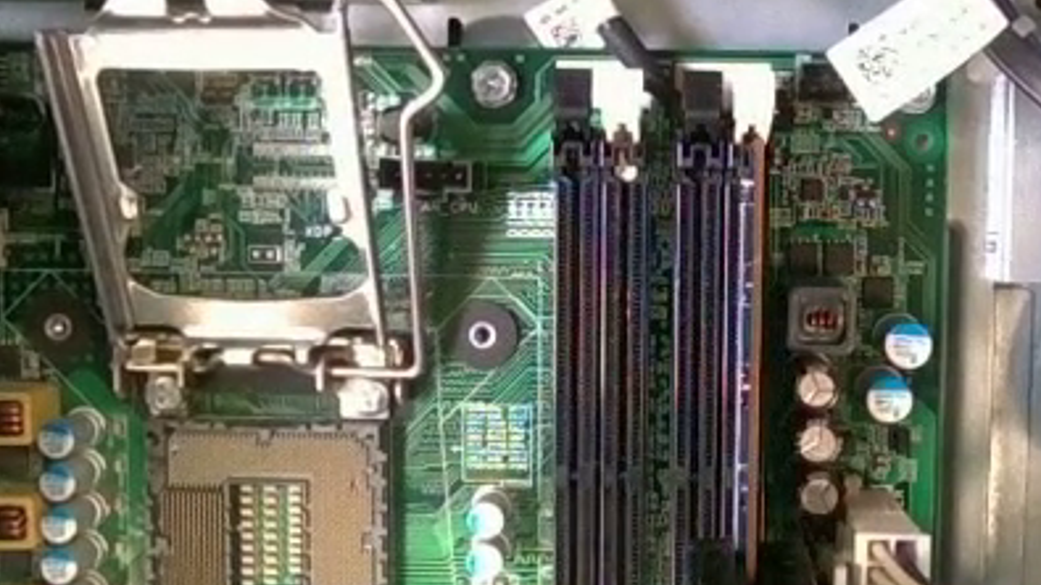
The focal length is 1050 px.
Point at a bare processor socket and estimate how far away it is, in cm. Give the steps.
Location: (267, 541)
Endpoints: (156, 540), (380, 540)
Size in pixels = 380 − 156 = 224 px
Physical size ≈ 4.0 cm
Depth = focal length × physical size / size in pixels = 1050 × 4.0 / 224 = 18.8 cm
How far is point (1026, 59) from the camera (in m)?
0.152
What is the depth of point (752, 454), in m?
0.171
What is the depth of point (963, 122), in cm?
18.8
